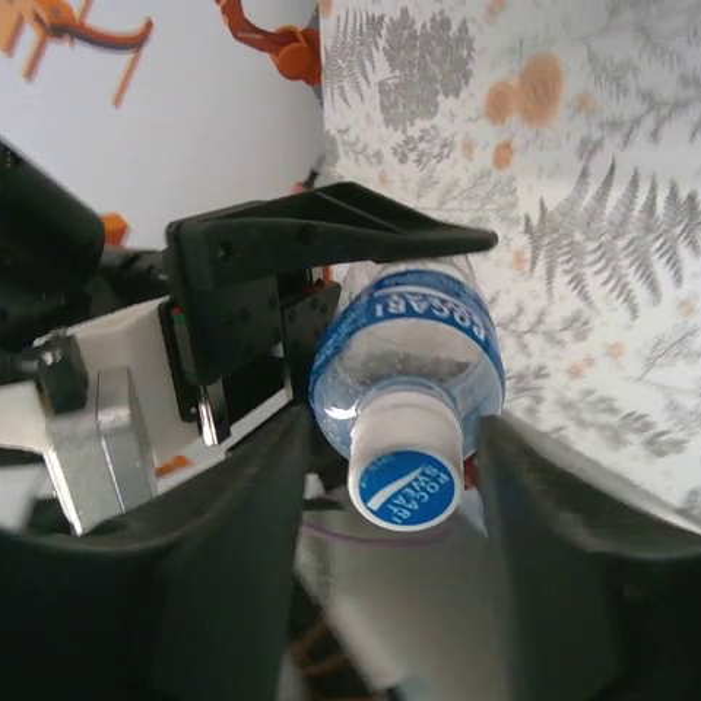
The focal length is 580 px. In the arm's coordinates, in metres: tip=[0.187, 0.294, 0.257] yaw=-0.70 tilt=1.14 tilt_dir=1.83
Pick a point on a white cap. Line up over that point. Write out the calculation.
White cap: pixel (406, 460)
Where the gripper would land: (391, 422)
Gap right in the image ≈ 0.013 m
Gap up in the image ≈ -0.005 m
Image right, in the arm's axes = (cos(yaw), sin(yaw)) = (cos(-0.70), sin(-0.70)) = (0.765, -0.644)
Image up, in the arm's axes = (-sin(yaw), cos(yaw)) = (0.644, 0.765)
Move = gap right × image right + gap up × image up = 0.013 × (0.765, -0.644) + (-0.005) × (0.644, 0.765) = (0.007, -0.012) m
New position = tip + move = (0.187, 0.294) + (0.007, -0.012) = (0.194, 0.282) m
Distance to move = √(0.007² + (-0.012)²) = 0.014 m
Already lined up (within 0.02 m)? 0.014 < 0.02, so yes
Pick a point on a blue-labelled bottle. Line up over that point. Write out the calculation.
Blue-labelled bottle: pixel (406, 373)
Where the gripper would land: (391, 422)
Gap right in the image ≈ -0.017 m (measured parallel to the ground, though from here the point appears right of the landing spot)
Gap up in the image ≈ 0.006 m
Image right, in the arm's axes = (cos(yaw), sin(yaw)) = (cos(-0.70), sin(-0.70)) = (0.765, -0.644)
Image up, in the arm's axes = (-sin(yaw), cos(yaw)) = (0.644, 0.765)
Move = gap right × image right + gap up × image up = -0.017 × (0.765, -0.644) + 0.006 × (0.644, 0.765) = (-0.009, 0.016) m
New position = tip + move = (0.187, 0.294) + (-0.009, 0.016) = (0.178, 0.310) m
Distance to move = √((-0.009)² + 0.016²) = 0.018 m
Already lined up (within 0.02 m)? 0.018 < 0.02, so yes
